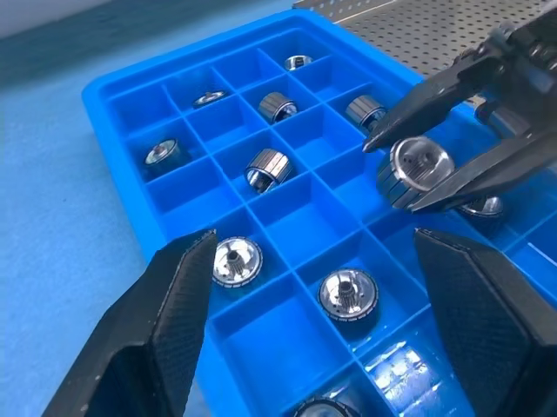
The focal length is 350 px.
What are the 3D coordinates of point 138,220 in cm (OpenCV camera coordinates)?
(-8.6, 0.5, 20.5)

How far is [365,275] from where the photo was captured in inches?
7.81

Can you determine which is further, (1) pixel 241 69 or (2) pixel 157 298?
(1) pixel 241 69

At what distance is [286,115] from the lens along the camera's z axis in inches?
11.54

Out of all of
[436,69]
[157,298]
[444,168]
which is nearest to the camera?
[157,298]

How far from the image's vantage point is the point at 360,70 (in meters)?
0.294

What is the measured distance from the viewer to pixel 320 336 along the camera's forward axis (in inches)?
7.65

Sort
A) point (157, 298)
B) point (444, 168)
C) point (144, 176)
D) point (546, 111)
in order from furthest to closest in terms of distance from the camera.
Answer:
point (144, 176) → point (444, 168) → point (546, 111) → point (157, 298)

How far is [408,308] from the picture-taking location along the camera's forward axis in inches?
7.74

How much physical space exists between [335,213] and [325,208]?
0.011 metres

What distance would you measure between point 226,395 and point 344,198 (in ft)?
0.522

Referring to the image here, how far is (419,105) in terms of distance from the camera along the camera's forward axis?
18.1cm

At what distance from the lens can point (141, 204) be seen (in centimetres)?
21.2

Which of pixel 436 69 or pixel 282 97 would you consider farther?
pixel 436 69

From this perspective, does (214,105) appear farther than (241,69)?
No

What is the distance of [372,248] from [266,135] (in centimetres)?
12.2

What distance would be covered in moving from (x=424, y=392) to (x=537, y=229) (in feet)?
0.395

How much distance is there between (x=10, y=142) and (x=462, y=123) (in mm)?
429

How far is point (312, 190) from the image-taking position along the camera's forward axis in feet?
0.799

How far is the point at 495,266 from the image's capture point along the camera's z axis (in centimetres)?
7.2

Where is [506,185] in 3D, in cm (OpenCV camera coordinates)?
(9.9, -1.2, 14.8)

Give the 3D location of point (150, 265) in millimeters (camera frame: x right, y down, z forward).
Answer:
(-29, 12, 77)

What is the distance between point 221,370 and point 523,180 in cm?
15.6
